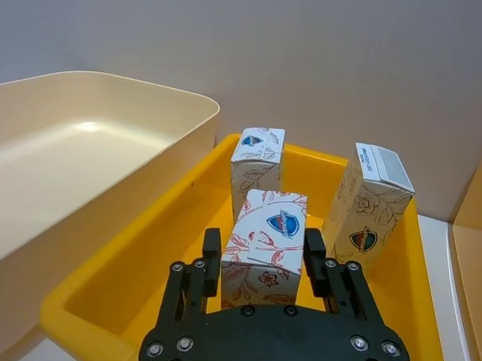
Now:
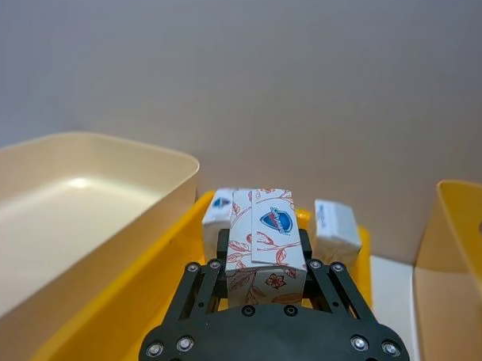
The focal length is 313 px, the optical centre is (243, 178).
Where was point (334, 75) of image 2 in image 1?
out of view
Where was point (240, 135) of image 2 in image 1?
[265, 73]
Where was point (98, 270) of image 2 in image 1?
[113, 212]
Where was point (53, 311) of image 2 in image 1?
[65, 254]
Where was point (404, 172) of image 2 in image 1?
[452, 117]
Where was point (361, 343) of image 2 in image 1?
on the gripper
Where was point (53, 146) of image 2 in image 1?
[56, 84]
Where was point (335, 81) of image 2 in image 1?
[383, 6]
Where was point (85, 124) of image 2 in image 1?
[90, 61]
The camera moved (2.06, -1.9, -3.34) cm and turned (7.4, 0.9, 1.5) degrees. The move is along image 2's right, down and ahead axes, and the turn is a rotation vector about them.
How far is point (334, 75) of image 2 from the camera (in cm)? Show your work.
Same point in image 1: out of view, so can't triangulate
Depth by eye ≈ 33.7 cm
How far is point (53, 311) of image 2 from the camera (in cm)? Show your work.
Same point in image 1: (65, 254)
Lens distortion: small
Without the rotation = (65, 254) rotated by (-7.4, -0.9, -1.5) degrees = (53, 304)
Parallax in y = 304 - 311 = -7 px, too small to triangulate
Depth by eye ≈ 21.3 cm
